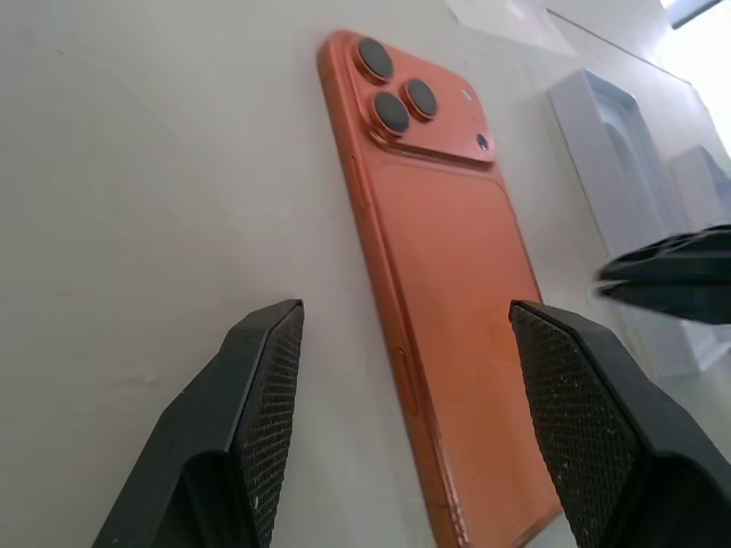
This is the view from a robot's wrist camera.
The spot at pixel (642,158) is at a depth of 326 mm.
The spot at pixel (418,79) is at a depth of 154 mm.
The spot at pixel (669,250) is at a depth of 152 mm.
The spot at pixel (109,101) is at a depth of 96 mm.
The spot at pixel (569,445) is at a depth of 73 mm.
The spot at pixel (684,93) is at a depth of 569 mm.
